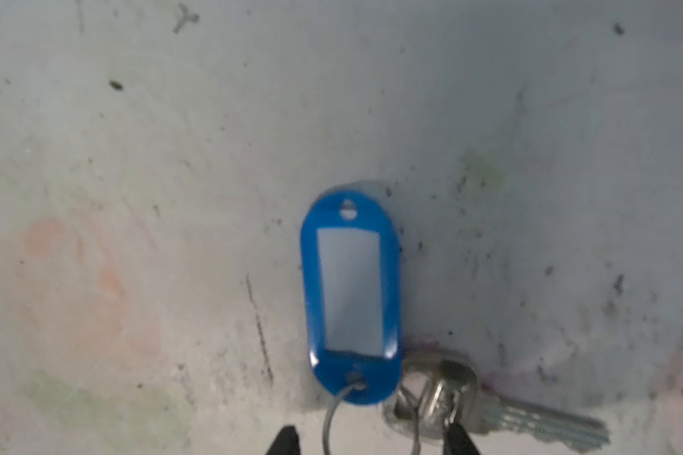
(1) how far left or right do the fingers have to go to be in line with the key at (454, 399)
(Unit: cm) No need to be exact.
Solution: My estimate is 2cm right.
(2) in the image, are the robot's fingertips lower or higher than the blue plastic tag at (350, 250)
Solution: In the image, the robot's fingertips appear lower than the blue plastic tag at (350, 250).
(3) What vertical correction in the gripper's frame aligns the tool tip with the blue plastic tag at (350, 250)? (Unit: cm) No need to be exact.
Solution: Go 4cm up.
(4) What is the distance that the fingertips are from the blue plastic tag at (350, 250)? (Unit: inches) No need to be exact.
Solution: That's about 2in.
